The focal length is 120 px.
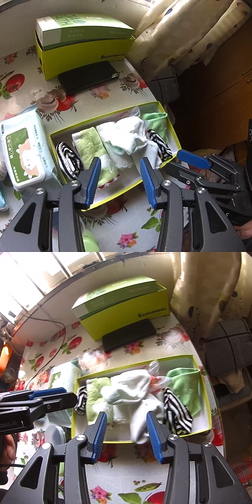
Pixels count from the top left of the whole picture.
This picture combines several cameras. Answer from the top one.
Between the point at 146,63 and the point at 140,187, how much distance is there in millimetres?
455

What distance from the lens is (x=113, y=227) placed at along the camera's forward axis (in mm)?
194

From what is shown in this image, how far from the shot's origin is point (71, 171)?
0.169 metres

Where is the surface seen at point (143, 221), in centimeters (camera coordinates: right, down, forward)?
(4.8, 23.6, 22.4)

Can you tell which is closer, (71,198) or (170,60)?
(71,198)

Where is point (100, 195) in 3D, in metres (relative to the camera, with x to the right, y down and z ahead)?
(-0.051, 0.141, 0.208)

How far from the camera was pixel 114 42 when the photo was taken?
0.270m

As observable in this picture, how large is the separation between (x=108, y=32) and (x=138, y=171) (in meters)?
0.346

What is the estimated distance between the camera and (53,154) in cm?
17.9

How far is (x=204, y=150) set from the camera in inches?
34.33

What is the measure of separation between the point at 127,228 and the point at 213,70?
3.221 feet

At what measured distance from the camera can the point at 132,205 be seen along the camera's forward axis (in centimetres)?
23.0

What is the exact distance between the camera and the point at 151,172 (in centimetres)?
9.3

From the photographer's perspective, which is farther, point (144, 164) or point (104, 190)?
point (104, 190)

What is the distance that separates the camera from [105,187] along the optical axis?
0.719 feet

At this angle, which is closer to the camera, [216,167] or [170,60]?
[216,167]

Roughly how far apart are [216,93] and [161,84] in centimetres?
46.2
